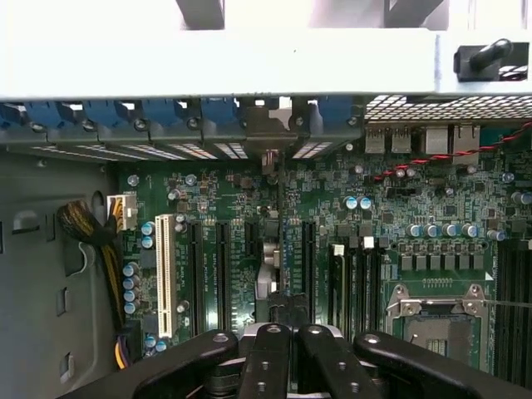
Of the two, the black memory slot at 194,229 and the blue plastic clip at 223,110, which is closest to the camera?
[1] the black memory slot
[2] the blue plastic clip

2

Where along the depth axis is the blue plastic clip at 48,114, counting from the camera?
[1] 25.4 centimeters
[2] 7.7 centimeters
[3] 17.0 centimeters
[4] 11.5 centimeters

4

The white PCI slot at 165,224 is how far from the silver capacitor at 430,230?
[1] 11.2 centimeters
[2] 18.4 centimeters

2

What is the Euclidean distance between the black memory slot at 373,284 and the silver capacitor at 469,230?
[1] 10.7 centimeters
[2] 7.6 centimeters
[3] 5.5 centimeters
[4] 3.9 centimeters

2

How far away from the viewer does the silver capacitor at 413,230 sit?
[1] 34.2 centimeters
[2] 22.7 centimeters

2

